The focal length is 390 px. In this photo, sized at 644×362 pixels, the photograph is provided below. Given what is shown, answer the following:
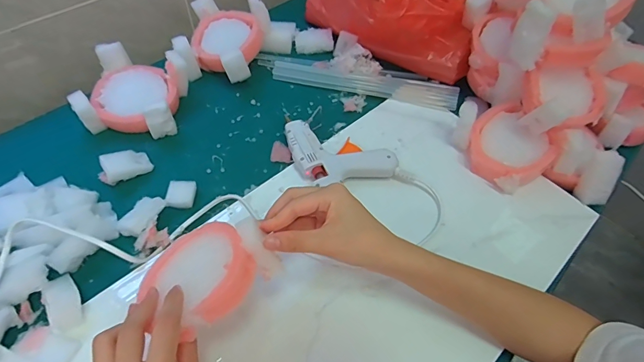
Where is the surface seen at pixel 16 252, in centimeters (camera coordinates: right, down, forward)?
(-29.0, 6.8, 38.4)

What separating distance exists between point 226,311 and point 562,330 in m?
0.283

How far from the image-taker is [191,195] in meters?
0.446

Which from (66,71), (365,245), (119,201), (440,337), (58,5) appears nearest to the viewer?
(365,245)

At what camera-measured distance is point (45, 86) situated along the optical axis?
2.046ft

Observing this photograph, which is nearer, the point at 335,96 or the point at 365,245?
the point at 365,245

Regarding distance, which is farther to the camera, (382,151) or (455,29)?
(455,29)

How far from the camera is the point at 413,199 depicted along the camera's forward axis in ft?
1.508

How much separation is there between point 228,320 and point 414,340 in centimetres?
17.2

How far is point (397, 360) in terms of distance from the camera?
357mm

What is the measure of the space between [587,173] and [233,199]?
419 mm

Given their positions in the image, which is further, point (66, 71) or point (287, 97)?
point (66, 71)

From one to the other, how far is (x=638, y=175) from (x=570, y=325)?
1.149 meters

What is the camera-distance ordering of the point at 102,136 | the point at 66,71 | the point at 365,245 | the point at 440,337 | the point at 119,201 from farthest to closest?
the point at 66,71, the point at 102,136, the point at 119,201, the point at 440,337, the point at 365,245

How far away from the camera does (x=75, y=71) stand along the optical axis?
63.8cm

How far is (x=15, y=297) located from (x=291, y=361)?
25.9cm

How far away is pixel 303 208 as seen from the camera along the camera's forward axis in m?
0.321

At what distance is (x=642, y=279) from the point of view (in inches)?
48.05

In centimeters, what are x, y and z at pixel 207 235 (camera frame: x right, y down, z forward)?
(-9.7, 4.6, 33.5)

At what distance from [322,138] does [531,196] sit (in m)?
0.270

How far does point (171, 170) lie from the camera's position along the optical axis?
1.550ft

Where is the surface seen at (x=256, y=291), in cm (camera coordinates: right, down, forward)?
(-6.2, 10.4, 37.3)

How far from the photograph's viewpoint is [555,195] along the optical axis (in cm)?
46.1
